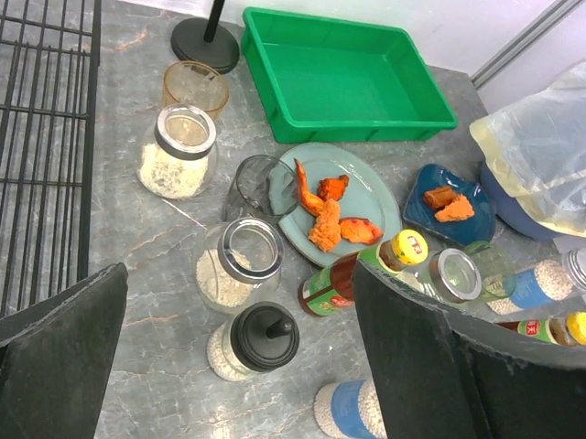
What's the grasp width for the silver lid seen at (x=243, y=273) (cm)? Roughly is fine. 7 cm.
How far is the silver lid seen at (x=243, y=273) from where the picture was taken (cm)? Roughly is fine. 39 cm.
how far apart the jar seen at (x=178, y=148) and the yellow cap seen at (x=585, y=329)
(Unit: cm) Roughly is fine. 46 cm.
